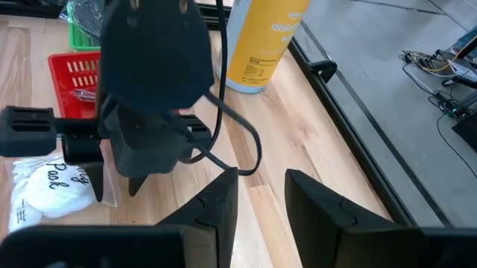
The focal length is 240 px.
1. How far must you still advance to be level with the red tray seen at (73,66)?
The red tray seen at (73,66): 0.247 m.
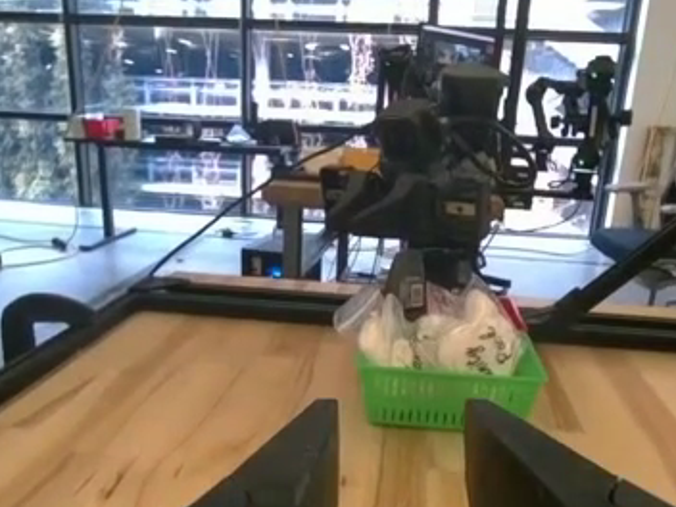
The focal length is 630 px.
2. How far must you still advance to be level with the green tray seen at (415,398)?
The green tray seen at (415,398): 0.355 m.
